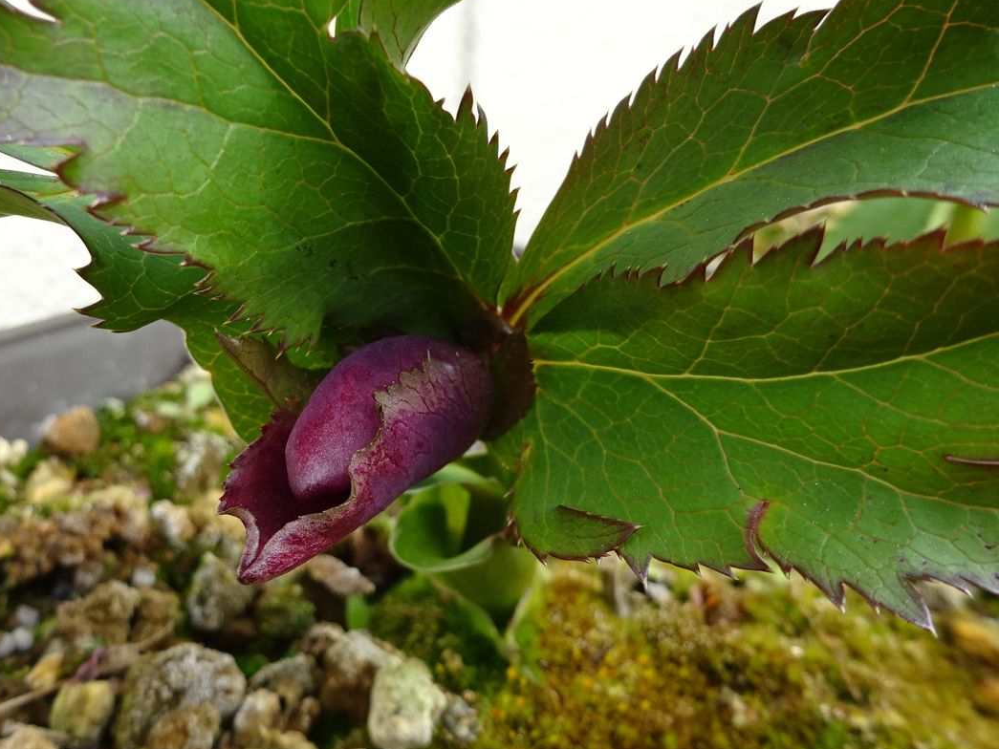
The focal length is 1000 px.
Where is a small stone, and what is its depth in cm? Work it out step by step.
Position in the image: (177, 688)
Edges: (116, 718), (237, 664)
Size in pixels = √((237 - 116)² + (718 - 664)²) = 133 px
Actual size ≈ 1.7 cm
Distance from the camera = focal length × actual size / size in pixels = 1000 × 1.7 / 133 = 12.8 cm
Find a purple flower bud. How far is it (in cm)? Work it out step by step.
Position in the image: (355, 448)
Edges: (240, 567), (471, 354)
Size in pixels = √((471 - 240)² + (567 - 354)²) = 314 px
Actual size ≈ 2.9 cm
Distance from the camera = focal length × actual size / size in pixels = 1000 × 2.9 / 314 = 9.2 cm
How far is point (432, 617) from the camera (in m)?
0.153
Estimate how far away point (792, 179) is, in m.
0.094
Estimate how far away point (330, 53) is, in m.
0.087
